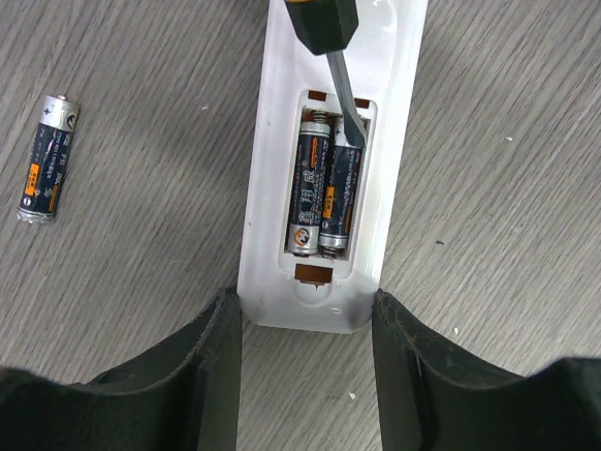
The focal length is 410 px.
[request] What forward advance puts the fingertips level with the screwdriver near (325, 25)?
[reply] 0.6 cm.
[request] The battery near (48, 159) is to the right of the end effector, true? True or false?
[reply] False.
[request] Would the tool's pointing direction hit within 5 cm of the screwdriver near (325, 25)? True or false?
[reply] False.
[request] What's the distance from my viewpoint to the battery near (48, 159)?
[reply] 12.9 cm.
